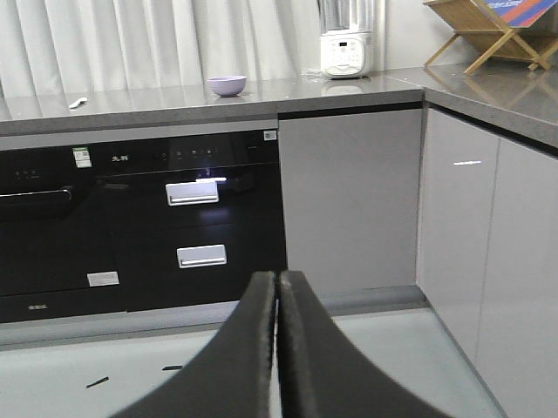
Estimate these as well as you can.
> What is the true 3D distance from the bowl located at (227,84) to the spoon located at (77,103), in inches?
20.8 in
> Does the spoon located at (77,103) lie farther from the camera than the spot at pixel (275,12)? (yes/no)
no
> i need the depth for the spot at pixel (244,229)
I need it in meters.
1.489 m
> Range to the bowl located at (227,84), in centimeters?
141.4 cm
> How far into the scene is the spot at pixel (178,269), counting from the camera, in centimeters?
152.9 cm
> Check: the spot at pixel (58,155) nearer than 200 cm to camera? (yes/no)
yes
